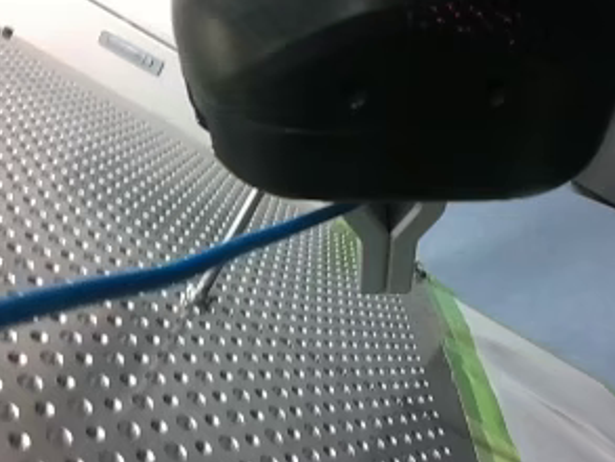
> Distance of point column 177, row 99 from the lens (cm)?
Looks like 119.1 centimeters.
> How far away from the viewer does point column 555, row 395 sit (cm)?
About 62.7 centimeters from the camera.
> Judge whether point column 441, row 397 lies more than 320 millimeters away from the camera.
yes
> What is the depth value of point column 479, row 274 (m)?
Roughly 0.990 meters.
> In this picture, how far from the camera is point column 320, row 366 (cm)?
38.2 centimeters or so.
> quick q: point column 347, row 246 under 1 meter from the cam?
yes
